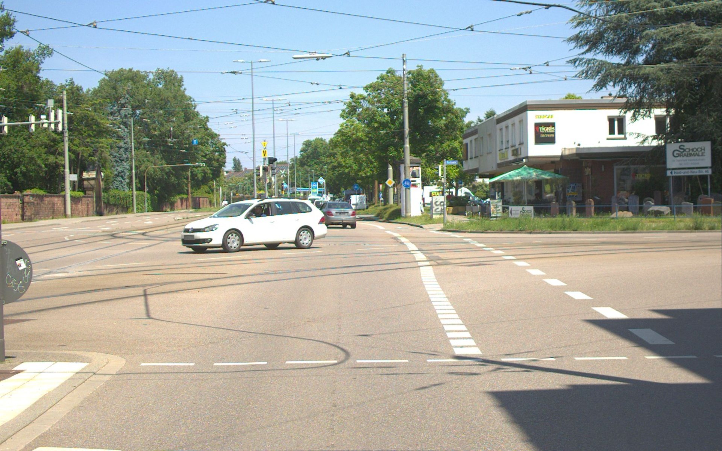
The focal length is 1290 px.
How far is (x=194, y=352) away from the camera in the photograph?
12855mm

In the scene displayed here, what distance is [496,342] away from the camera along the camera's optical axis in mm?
13391

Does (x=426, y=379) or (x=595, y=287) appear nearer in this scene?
(x=426, y=379)

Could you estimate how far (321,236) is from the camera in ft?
123

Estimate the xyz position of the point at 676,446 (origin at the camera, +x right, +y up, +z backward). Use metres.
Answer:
(1.99, -1.40, -8.06)

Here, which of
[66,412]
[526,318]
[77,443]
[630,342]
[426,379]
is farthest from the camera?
[526,318]

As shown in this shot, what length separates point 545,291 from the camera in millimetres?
20332

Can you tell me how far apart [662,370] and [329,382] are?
9.63 feet

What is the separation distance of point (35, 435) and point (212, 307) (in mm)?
9458

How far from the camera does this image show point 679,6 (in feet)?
197

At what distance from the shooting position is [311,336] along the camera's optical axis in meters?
14.2

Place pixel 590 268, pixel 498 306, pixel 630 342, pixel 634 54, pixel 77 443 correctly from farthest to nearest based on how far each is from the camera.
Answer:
pixel 634 54 → pixel 590 268 → pixel 498 306 → pixel 630 342 → pixel 77 443

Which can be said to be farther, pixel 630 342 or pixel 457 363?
pixel 630 342

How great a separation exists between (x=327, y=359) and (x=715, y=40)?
49.9 metres

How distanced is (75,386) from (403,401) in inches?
109

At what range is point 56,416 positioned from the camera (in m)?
9.24

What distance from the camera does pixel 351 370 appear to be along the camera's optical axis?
11.5m

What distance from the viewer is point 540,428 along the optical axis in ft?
28.4

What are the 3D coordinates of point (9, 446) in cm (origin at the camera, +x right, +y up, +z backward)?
(-218, -140, -806)

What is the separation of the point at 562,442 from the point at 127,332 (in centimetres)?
754

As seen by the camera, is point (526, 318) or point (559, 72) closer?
point (526, 318)

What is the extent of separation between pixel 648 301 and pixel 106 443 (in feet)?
38.2

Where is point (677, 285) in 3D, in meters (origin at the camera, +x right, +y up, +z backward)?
(5.24, -1.06, -21.18)
